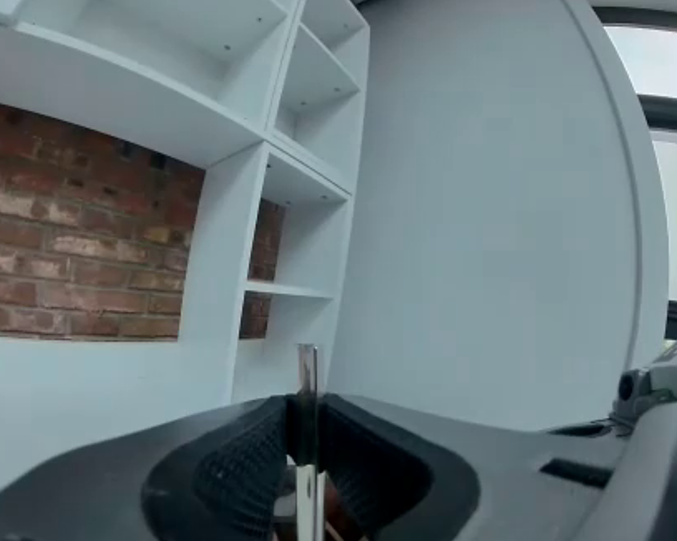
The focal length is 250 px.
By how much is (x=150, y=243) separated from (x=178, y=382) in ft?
1.123

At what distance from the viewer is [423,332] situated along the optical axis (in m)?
0.787

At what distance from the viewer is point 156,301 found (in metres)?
0.516

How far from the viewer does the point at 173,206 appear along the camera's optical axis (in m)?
0.532

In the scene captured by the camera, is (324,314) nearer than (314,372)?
No

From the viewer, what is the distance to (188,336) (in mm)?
463

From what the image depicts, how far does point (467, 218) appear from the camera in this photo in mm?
760

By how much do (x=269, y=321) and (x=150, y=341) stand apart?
33.3 cm

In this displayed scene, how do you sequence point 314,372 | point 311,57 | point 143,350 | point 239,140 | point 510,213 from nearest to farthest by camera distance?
point 314,372, point 239,140, point 143,350, point 311,57, point 510,213

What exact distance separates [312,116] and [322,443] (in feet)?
2.791

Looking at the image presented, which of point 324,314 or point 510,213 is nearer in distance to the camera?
point 324,314

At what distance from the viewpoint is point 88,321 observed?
384mm

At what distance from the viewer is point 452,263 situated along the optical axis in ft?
2.525

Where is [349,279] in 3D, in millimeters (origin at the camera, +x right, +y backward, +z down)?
(42, -976, 35)

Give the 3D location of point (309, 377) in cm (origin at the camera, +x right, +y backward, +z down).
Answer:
(-1.1, -9.3, 4.2)

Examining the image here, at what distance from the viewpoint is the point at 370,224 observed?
0.953 metres

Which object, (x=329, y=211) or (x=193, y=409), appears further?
(x=329, y=211)

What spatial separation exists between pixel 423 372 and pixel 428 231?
0.457 m

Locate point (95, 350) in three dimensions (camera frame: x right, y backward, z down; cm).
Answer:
(-48.5, -35.2, 16.5)

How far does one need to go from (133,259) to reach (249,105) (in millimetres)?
430

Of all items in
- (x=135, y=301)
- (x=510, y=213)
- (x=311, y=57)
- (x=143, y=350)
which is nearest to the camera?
(x=143, y=350)

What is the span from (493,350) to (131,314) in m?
0.964

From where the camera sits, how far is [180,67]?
16.89 inches
